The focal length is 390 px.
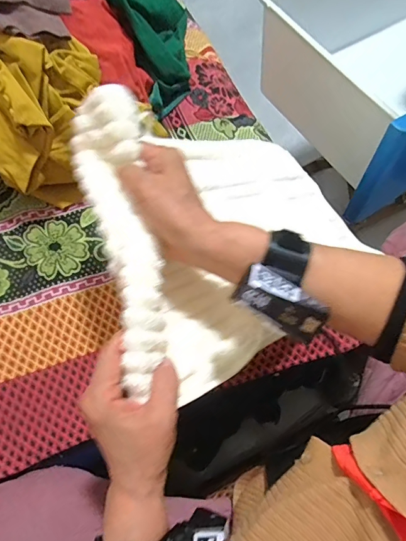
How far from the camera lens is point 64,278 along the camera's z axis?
517 millimetres

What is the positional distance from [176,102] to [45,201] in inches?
10.48

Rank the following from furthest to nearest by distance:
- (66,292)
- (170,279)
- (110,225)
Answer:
1. (66,292)
2. (170,279)
3. (110,225)

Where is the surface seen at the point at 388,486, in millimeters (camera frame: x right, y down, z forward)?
(111, 130, 219)

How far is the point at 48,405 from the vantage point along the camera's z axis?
0.460 m

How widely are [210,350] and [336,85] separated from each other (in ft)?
1.750

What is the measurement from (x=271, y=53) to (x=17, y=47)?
467mm

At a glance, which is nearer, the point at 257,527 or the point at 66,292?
the point at 257,527

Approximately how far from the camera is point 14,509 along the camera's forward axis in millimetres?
367

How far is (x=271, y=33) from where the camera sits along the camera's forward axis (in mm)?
734

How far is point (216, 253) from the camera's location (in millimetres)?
311

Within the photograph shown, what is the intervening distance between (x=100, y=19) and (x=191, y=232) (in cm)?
41.5

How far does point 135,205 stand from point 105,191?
0.039 m

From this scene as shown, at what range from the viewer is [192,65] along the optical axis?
71.3 centimetres

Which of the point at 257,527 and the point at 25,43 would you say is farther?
the point at 25,43

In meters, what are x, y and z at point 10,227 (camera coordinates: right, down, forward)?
(-0.261, -0.056, 0.556)

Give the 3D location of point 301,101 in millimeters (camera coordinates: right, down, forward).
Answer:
(183, -307, 752)

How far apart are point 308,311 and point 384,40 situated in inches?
42.10

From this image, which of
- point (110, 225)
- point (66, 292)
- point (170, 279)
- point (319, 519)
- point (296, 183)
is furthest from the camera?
point (296, 183)

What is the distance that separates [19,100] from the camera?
0.460 metres

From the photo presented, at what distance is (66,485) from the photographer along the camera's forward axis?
1.339ft

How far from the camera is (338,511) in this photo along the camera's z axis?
0.236 metres

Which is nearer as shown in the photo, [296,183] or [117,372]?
[117,372]
